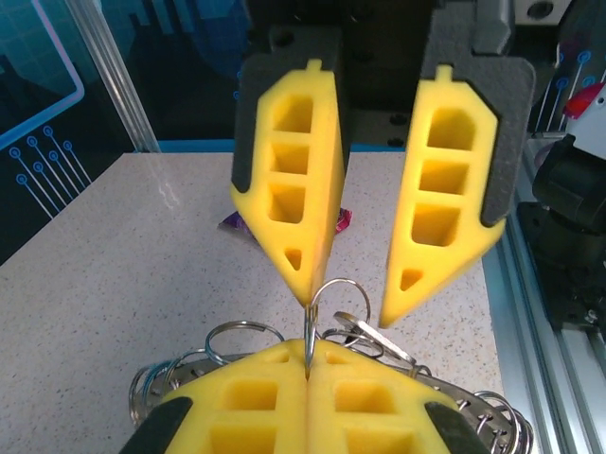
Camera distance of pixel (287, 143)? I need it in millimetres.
96 millimetres.
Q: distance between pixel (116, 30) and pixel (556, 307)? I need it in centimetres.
84.3 centimetres.
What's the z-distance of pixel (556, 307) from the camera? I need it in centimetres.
37.9 centimetres.
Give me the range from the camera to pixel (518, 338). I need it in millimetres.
374 millimetres.
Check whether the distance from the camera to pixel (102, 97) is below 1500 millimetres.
Yep.
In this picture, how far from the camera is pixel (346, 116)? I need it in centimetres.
12.3 centimetres.
